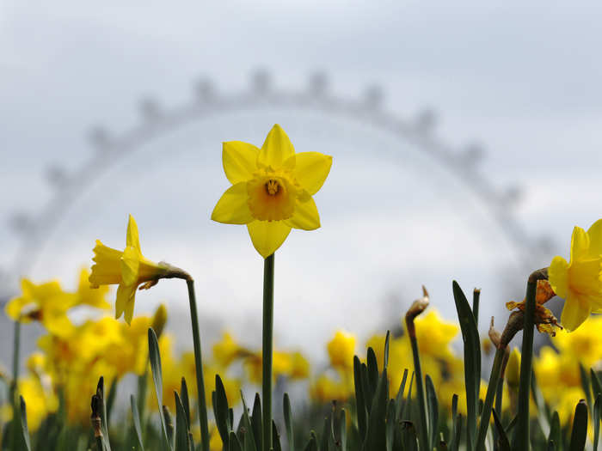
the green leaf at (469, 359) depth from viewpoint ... 65cm
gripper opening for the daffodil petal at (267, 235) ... 3cm
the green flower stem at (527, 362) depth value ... 61cm
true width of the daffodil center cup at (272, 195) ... 4cm
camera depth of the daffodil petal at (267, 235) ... 65cm
